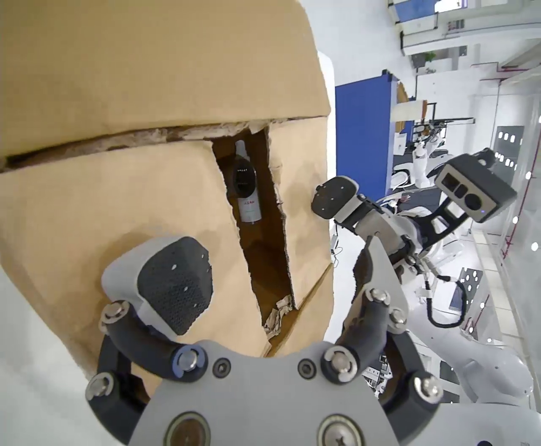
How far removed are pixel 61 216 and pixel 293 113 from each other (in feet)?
0.606

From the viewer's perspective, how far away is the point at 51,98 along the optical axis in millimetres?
64

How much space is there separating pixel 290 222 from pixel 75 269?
0.621 ft

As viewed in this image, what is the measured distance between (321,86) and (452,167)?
0.537ft

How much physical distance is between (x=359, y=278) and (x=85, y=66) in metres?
0.145

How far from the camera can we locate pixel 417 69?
568.9 centimetres

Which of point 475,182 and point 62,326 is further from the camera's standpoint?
point 475,182

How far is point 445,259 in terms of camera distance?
28.8 centimetres

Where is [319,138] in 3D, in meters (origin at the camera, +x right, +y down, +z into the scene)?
(0.073, -0.115, 0.258)

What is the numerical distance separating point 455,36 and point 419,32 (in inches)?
33.95

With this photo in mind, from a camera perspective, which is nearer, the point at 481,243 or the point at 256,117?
the point at 256,117

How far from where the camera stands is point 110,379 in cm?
6.4

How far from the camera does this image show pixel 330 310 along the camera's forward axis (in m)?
0.359

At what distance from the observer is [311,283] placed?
29.0 cm

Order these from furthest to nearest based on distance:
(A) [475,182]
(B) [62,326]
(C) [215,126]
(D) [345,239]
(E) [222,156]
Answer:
(D) [345,239] > (E) [222,156] > (A) [475,182] > (C) [215,126] > (B) [62,326]

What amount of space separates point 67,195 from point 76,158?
0.015 metres

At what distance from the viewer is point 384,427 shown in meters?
0.049

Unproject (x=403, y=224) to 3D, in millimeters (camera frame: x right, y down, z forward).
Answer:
(173, -5, 246)

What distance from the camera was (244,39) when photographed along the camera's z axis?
0.429ft

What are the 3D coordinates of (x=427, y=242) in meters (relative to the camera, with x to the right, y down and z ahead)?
(0.214, 0.019, 0.256)

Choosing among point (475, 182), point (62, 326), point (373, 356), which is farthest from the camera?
point (475, 182)

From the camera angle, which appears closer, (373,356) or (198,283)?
(373,356)

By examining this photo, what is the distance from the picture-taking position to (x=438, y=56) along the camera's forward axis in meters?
5.213
